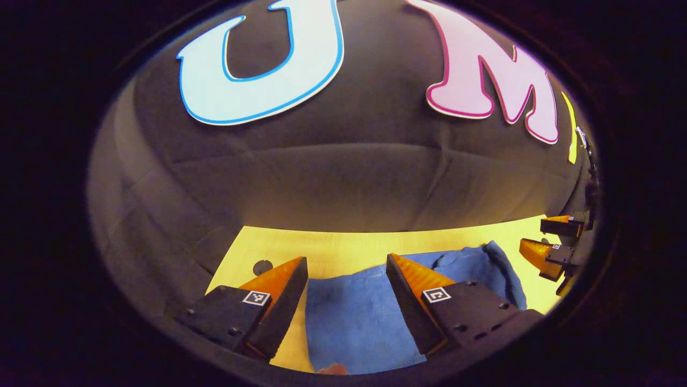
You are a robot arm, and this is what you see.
<question>Measure the straight-line distance from the blue garment seen at [353, 320] to the tabletop seen at [343, 252]. Give it in cm. Digits only.</question>
<answer>17.5</answer>
<question>If you measured straight from pixel [385, 145] to pixel [302, 90] with a ruler, what would you get? Give it in cm. Digits only.</question>
<answer>13.8</answer>
<question>From this vantage point, how far off is the blue garment seen at [353, 320]? Give it in cm. Digits only.</question>
<answer>22.0</answer>
<question>Let me know the depth of the tabletop seen at [343, 252]. Give it in cm. Digits only.</question>
<answer>36.6</answer>
